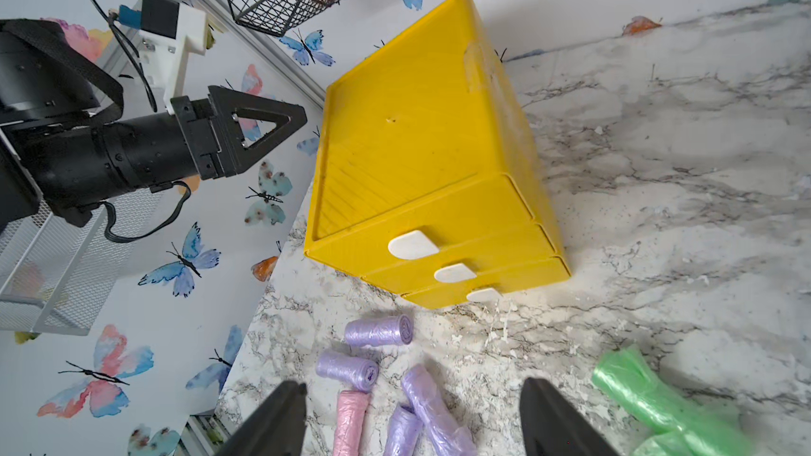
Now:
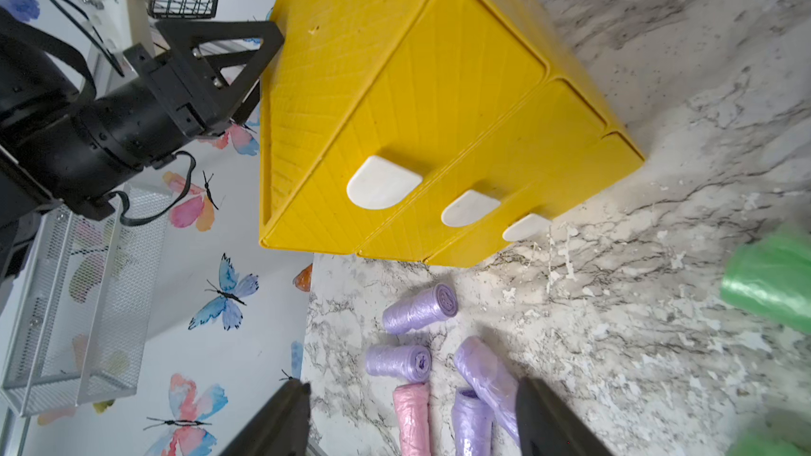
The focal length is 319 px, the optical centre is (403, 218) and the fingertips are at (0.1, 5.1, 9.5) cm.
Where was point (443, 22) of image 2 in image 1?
[491, 188]
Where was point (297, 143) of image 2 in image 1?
[357, 193]
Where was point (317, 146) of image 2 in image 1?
[380, 209]
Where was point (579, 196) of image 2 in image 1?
[525, 285]
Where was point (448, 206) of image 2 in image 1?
[442, 268]
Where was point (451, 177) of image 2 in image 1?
[453, 252]
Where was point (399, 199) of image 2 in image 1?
[417, 257]
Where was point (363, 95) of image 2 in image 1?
[432, 202]
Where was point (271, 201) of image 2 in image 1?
[319, 222]
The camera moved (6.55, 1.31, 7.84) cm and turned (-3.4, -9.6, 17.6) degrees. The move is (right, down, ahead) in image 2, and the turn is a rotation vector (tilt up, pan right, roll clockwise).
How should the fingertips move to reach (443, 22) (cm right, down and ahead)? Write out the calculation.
Match in image 1: (491, 188)
Lens distortion: small, but non-square pixels can throw off triangulation
Depth by eye: about 11.5 cm
Right of the camera: about 1.4 cm
Down from the camera: about -6.6 cm
From the fingertips = (right, down, depth) - fingertips = (1.4, -6.6, 11.5) - (0.1, 5.1, 9.5) = (1.3, -11.7, 2.0) cm
If I closed now, would that point be between the fingertips? no
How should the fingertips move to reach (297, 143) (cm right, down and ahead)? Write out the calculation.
Match in image 1: (357, 193)
Lens distortion: small
Without the rotation = (357, 193) rotated by (3.4, 9.6, -17.6) degrees = (402, 181)
Parallax in x = 402 - 297 = 105 px
Pixels from centre = 402 - 403 = -1 px
Depth = (focal length * move right - pixels from centre * move ahead) / parallax = (319 * 6.55 - (-1) * 7.84) / 105 = (2089.45 - (-7.84)) / 105 = 2097.29 / 105 = 20.0 cm
Right of the camera: about -6.7 cm
Down from the camera: about -4.4 cm
From the fingertips = (right, down, depth) - fingertips = (-6.7, -4.4, 20.0) - (0.1, 5.1, 9.5) = (-6.8, -9.5, 10.5) cm
If I closed now, would that point be between the fingertips? no
